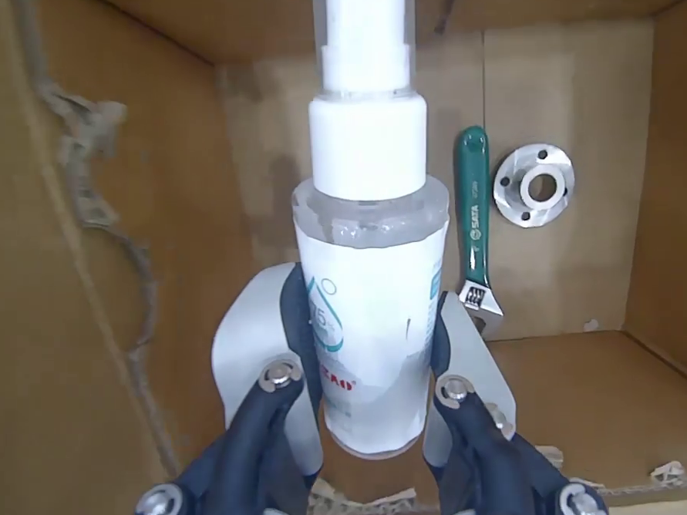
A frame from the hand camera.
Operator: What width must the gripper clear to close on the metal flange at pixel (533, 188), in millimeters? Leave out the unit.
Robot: 57
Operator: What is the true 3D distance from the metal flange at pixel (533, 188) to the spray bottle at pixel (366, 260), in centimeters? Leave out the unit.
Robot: 21.9
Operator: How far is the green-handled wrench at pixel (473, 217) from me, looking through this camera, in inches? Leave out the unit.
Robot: 10.5
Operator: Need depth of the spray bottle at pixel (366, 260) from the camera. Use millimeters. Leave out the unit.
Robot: 87
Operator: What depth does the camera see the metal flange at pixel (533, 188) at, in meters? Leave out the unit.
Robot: 0.259
